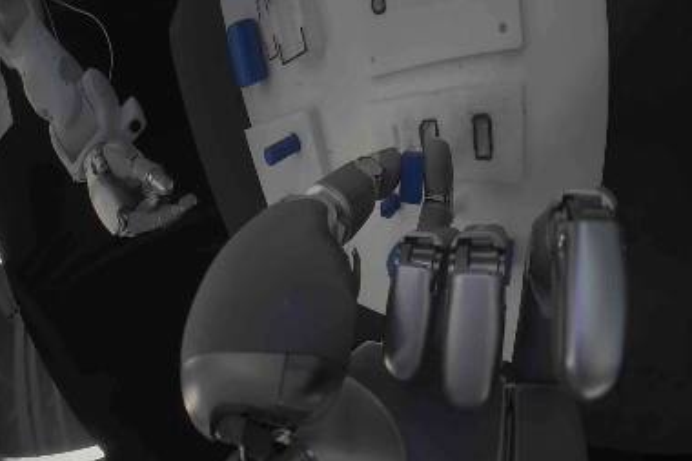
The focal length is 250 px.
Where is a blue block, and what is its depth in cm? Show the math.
Position in the image: (244, 48)
Edge pixels: (239, 23), (254, 83)
Apparent size = sqrt((254 - 239)**2 + (83 - 23)**2) = 62 px
True size ~ 5.8 cm
Distance = focal length * true size / apparent size = 250 * 5.8 / 62 = 23.4 cm
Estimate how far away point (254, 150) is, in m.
0.319
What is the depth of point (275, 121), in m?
0.263
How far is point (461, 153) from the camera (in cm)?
15.9
